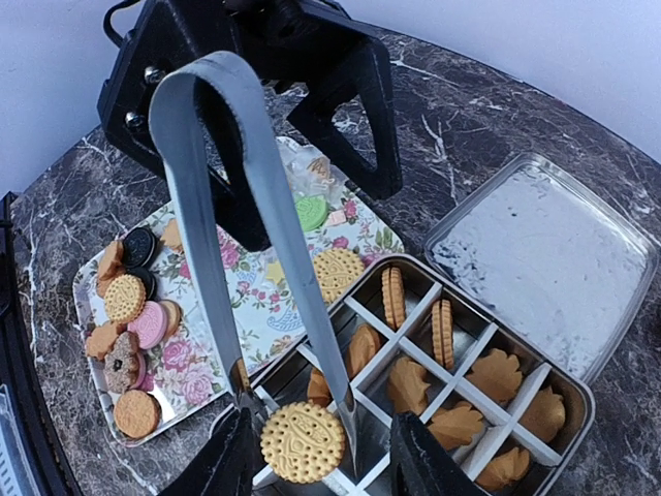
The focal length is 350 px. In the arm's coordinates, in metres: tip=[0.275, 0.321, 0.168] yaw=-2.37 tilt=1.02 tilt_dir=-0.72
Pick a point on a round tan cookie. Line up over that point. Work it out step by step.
Round tan cookie: at (302, 434)
Where the gripper would land: (347, 439)
Error right in the image ~ -0.024 m
Error up in the image ~ 0.002 m
Image right, in the arm's axes = (cos(yaw), sin(yaw)) = (cos(-2.37), sin(-2.37)) = (-0.717, -0.697)
Image up, in the arm's axes = (-sin(yaw), cos(yaw)) = (0.697, -0.717)
Move = error right * image right + error up * image up = -0.024 * (-0.717, -0.697) + 0.002 * (0.697, -0.717) = (0.019, 0.015) m
Target = tip + move = (0.275, 0.321) + (0.019, 0.015) = (0.294, 0.336) m
Length of the move = sqrt(0.019**2 + 0.015**2) = 0.024 m
Already lined up (within 0.02 m)? 0.024 >= 0.02, so no
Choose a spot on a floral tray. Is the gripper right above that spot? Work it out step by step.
Floral tray: at (184, 377)
Where the gripper would land: (347, 439)
Error right in the image ~ -0.138 m
Error up in the image ~ 0.048 m
Image right, in the arm's axes = (cos(yaw), sin(yaw)) = (cos(-2.37), sin(-2.37)) = (-0.717, -0.697)
Image up, in the arm's axes = (-sin(yaw), cos(yaw)) = (0.697, -0.717)
Move = error right * image right + error up * image up = -0.138 * (-0.717, -0.697) + 0.048 * (0.697, -0.717) = (0.132, 0.062) m
Target = tip + move = (0.275, 0.321) + (0.132, 0.062) = (0.407, 0.383) m
Length of the move = sqrt(0.132**2 + 0.062**2) = 0.146 m
Lined up (within 0.02 m)? 0.146 >= 0.02, so no
